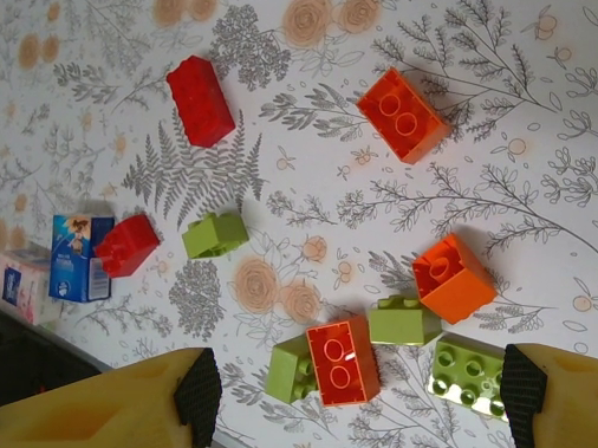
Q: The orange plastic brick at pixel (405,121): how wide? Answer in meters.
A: Best guess: 0.031 m.
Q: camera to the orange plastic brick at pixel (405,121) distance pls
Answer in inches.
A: 10.5 in or so.
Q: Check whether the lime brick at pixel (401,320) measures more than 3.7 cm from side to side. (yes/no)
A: no
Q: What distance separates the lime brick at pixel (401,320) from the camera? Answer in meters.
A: Maybe 0.248 m.
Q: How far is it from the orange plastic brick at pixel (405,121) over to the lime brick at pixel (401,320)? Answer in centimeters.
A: Approximately 11.2 cm.
